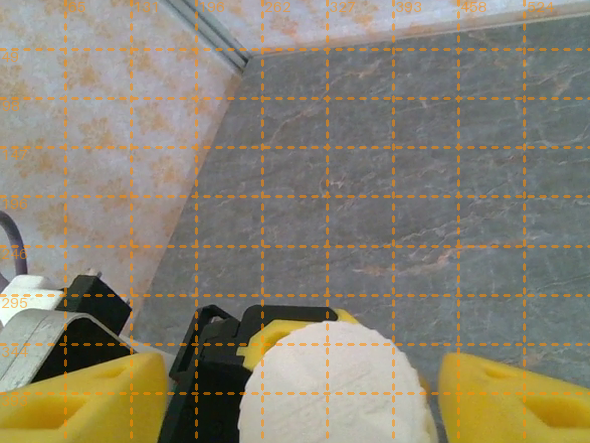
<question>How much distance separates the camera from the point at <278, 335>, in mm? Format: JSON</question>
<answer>{"result_mm": 148}</answer>
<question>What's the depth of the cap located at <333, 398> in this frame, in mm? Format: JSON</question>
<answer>{"result_mm": 83}</answer>
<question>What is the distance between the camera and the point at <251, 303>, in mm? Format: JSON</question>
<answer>{"result_mm": 511}</answer>
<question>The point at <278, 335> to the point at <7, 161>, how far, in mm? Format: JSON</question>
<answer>{"result_mm": 555}</answer>
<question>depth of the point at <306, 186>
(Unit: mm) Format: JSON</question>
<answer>{"result_mm": 528}</answer>
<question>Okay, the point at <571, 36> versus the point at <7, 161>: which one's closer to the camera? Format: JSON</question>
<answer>{"result": "point at <571, 36>"}</answer>
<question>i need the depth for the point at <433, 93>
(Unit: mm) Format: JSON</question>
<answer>{"result_mm": 462}</answer>
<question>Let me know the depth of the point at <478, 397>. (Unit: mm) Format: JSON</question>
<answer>{"result_mm": 74}</answer>
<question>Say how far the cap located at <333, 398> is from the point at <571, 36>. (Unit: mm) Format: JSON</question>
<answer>{"result_mm": 467}</answer>
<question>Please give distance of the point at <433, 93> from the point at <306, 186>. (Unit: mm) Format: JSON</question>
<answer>{"result_mm": 195}</answer>
